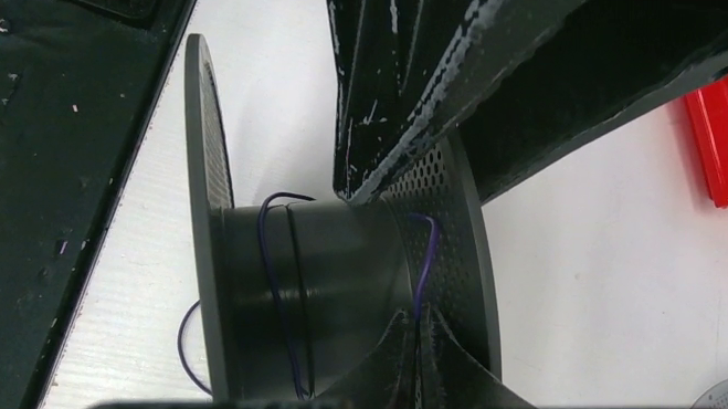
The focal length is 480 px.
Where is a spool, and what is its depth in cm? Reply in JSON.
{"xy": [345, 249], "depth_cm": 17.0}
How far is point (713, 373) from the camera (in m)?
0.381
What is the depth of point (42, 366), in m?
0.249
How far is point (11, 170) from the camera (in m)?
0.260
